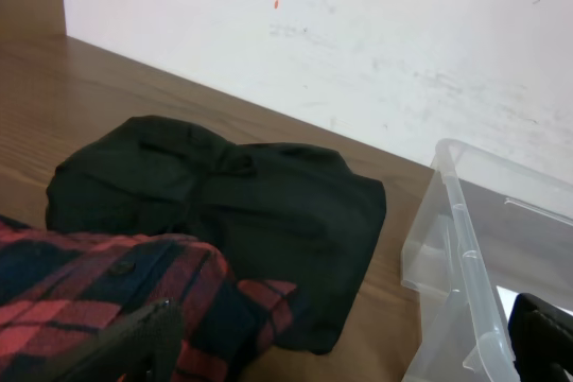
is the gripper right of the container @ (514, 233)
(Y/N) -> N
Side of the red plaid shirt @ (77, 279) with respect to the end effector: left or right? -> Left
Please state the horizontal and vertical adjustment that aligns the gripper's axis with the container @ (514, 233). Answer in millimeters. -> Right by 205 mm, then down by 148 mm
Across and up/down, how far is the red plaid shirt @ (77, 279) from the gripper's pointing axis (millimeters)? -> Left by 130 mm, then down by 42 mm
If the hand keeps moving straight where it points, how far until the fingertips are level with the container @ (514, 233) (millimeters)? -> 267 mm
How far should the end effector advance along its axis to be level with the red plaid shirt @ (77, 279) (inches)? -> 2.5 in
